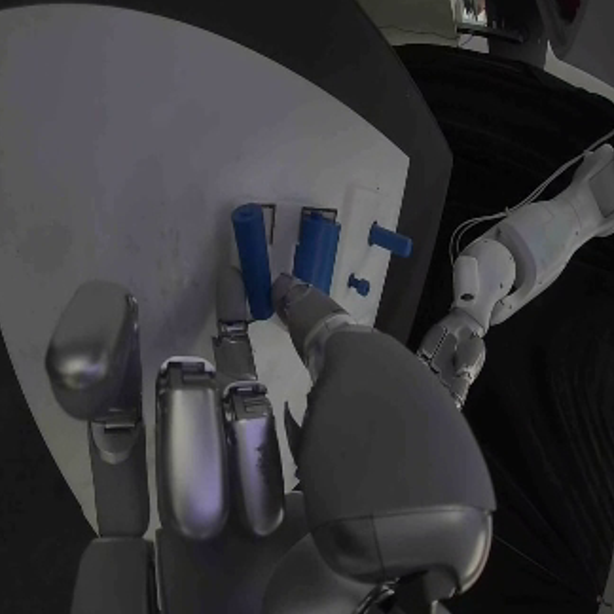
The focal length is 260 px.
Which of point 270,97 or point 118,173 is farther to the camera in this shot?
point 270,97

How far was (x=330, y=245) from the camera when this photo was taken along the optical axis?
6.35 inches

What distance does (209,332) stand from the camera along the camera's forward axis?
0.141m

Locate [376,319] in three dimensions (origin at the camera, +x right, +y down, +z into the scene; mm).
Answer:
(107, 14, 392)

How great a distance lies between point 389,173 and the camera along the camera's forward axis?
0.920 feet

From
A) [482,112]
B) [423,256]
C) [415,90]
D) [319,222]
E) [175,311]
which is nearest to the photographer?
[175,311]

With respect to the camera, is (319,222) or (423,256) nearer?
(319,222)

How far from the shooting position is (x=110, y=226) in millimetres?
83

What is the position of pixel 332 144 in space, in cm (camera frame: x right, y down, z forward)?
(2.1, -9.9, 18.4)

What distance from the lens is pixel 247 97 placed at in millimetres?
118

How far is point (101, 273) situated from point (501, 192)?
4.832 ft

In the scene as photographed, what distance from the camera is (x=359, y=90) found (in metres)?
0.195

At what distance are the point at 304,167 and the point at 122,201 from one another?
0.379 feet

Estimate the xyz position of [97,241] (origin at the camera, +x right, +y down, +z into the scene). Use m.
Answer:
(-0.082, -0.024, 0.080)

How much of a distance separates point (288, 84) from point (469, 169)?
4.386ft

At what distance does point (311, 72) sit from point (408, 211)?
0.280 m

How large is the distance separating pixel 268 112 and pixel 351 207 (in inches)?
4.39

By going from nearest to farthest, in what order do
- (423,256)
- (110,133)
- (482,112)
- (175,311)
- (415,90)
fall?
(110,133) < (175,311) < (415,90) < (423,256) < (482,112)

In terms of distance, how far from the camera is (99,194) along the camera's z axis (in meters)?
0.076

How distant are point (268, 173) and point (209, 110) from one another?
0.047 metres

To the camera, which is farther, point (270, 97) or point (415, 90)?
point (415, 90)

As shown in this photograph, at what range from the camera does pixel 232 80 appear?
0.356ft

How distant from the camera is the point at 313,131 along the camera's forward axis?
0.540 ft
